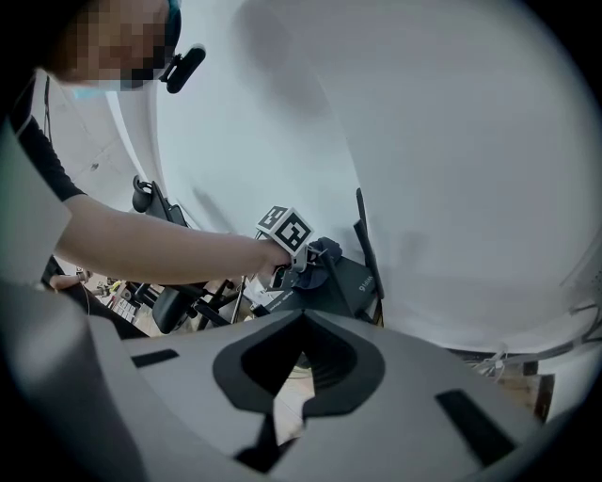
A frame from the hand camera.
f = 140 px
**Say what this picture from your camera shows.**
A wide-angle view shows a person stretching an arm toward dark equipment topped by a cube with black-and-white marker patterns, against a pale background.

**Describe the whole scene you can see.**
A person with a pixelated face reaches in from the left, their hand at a dark device with a cube of black-and-white markers on it. Behind them are pale, smooth surfaces, with black equipment and clutter at the left. A grey and black structure fills the bottom of the wide-angle view.

**How much is the distance from the spot at (249, 175) to the point at pixel (179, 300)? Use cm. No need to be exact. Use a full sentence.**
From the spot at (249, 175) to the point at pixel (179, 300) it is 80 centimeters.

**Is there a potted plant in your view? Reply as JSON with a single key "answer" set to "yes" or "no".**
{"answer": "no"}

